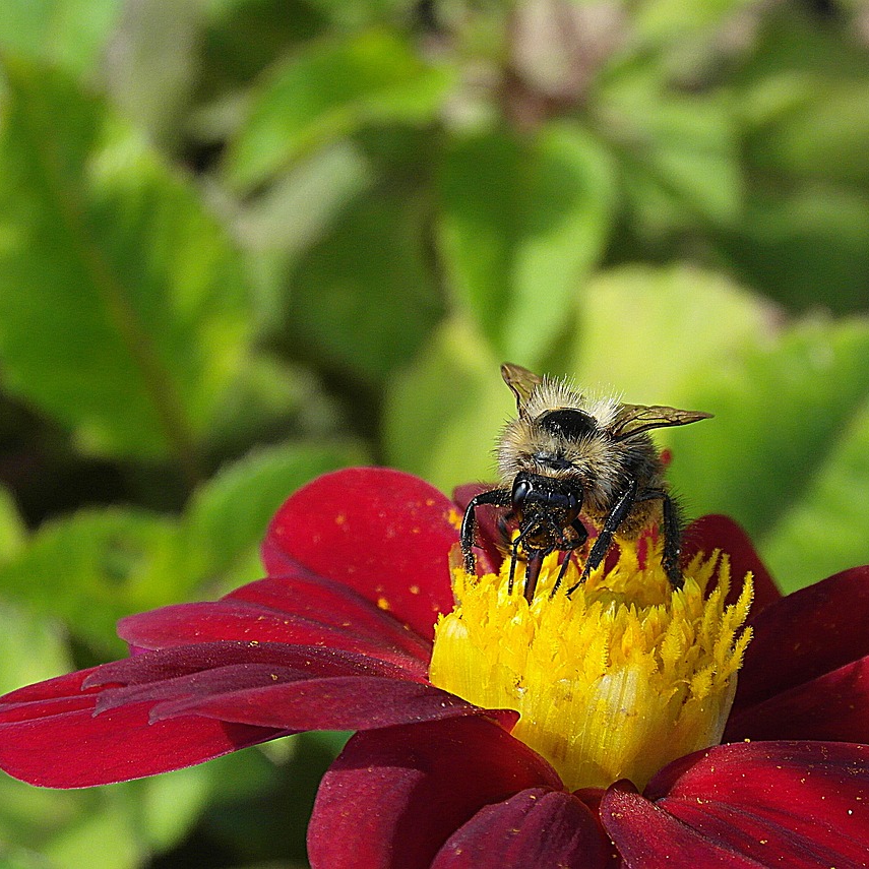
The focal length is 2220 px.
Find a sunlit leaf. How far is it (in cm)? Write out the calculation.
Pixel: (107, 275)
Endpoints: (13, 61), (181, 459)
Size in the image = sqrt((181 - 13)^2 + (459 - 61)^2) = 432 px
Real size ≈ 4.3 cm
Depth = focal length * real size / size in the image = 2220 * 4.3 / 432 = 22.1 cm
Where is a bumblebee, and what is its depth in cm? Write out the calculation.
Pixel: (576, 478)
Endpoints: (459, 535), (709, 415)
Size in the image = sqrt((709 - 459)^2 + (535 - 415)^2) = 277 px
Real size ≈ 1.6 cm
Depth = focal length * real size / size in the image = 2220 * 1.6 / 277 = 12.8 cm
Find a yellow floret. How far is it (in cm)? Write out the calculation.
Pixel: (600, 664)
Endpoints: (433, 656), (740, 666)
Size in the image = sqrt((740 - 433)^2 + (666 - 656)^2) = 307 px
Real size ≈ 1.8 cm
Depth = focal length * real size / size in the image = 2220 * 1.8 / 307 = 13.0 cm
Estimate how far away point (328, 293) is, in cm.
25.3
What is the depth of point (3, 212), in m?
0.212
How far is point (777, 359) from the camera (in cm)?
18.9
